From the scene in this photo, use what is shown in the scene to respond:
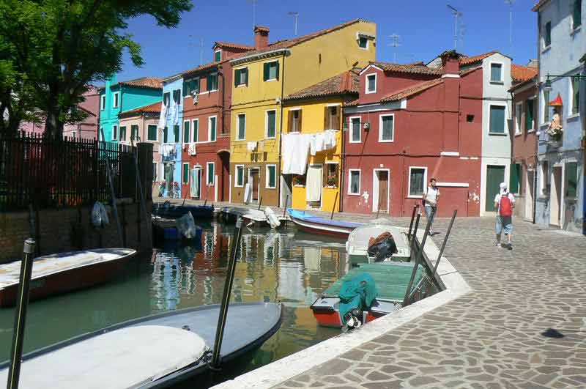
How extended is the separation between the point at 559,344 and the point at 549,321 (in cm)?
107

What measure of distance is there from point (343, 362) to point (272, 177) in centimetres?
3213

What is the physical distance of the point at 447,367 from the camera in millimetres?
5164

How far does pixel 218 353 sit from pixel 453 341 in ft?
7.73

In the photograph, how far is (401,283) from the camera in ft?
34.6

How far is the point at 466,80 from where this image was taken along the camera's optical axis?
29.9m

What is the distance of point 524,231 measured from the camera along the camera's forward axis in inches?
795

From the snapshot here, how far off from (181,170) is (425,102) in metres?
22.8

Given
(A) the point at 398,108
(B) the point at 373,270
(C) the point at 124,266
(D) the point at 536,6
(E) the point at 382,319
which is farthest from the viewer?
(A) the point at 398,108

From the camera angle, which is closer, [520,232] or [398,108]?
[520,232]

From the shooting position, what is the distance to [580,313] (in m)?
7.37

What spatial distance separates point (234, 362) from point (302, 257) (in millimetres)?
12745

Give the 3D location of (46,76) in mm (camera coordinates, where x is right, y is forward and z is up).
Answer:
(-6240, 15031, 2985)

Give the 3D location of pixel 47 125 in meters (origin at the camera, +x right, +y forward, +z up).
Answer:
(-6.43, 15.53, 1.80)

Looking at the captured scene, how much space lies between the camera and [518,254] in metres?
13.9

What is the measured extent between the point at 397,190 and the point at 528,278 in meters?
19.6

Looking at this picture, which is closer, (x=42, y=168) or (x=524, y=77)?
(x=42, y=168)

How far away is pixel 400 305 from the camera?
29.6 feet

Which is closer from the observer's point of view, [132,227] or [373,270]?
[373,270]

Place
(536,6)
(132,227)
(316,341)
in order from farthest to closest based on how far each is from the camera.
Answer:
(536,6) > (132,227) > (316,341)

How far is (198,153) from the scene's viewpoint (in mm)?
44312

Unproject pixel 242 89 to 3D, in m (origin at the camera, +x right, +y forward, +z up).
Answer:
(-3.36, 39.75, 7.01)

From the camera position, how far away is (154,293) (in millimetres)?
13078
